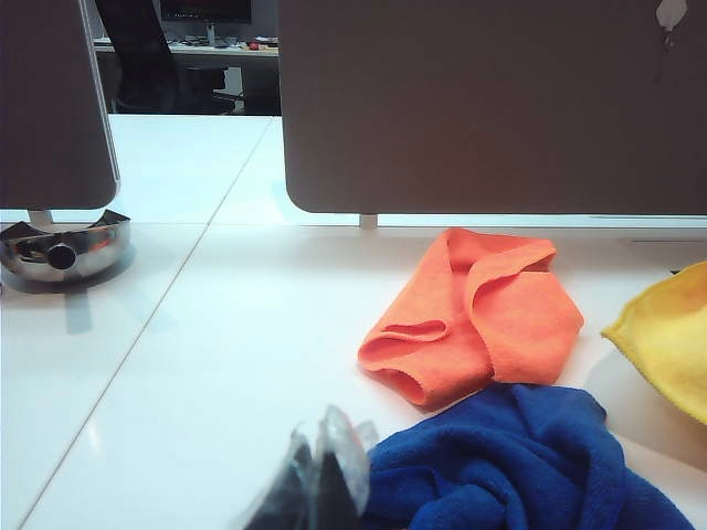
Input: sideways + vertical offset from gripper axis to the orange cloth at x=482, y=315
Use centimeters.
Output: right 10.3 cm and down 15.2 cm
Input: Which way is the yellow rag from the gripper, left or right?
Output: right
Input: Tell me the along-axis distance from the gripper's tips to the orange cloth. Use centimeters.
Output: about 27.2 cm
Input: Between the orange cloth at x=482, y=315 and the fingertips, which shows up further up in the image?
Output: the orange cloth at x=482, y=315
